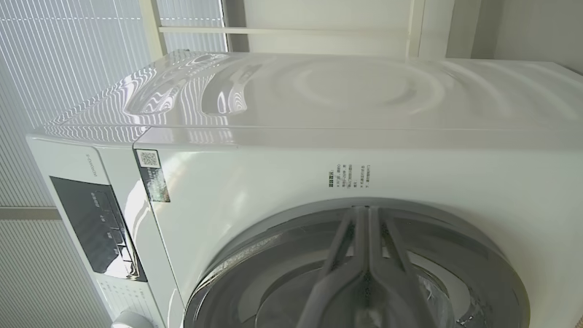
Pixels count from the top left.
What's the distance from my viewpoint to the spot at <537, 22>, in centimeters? 81.5 centimeters
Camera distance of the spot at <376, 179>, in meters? 0.398 meters
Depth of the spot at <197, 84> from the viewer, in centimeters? 59.2 centimeters
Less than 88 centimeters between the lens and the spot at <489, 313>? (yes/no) yes
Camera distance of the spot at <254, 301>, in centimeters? 50.3 centimeters
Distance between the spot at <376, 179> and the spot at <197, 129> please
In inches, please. 8.4 inches
